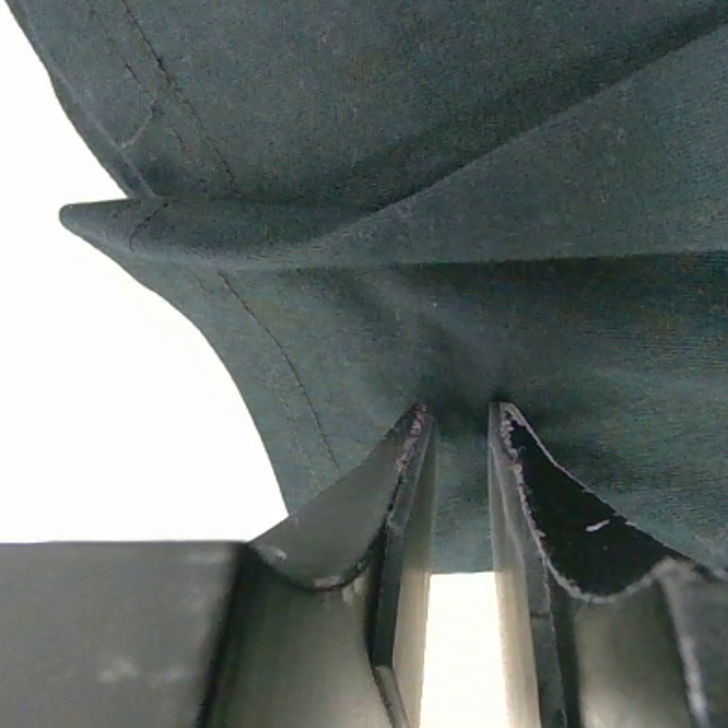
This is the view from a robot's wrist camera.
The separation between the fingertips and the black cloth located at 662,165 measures 73 millimetres.
